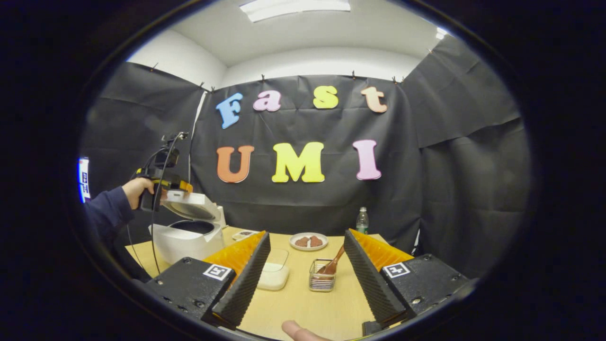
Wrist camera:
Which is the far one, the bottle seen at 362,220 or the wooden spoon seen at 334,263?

bottle

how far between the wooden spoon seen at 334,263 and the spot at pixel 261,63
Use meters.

2.42

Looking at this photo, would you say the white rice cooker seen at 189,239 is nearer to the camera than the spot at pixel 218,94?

yes

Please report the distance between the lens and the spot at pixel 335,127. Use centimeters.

100

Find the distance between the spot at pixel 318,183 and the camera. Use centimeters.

96

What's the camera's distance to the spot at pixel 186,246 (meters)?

0.28

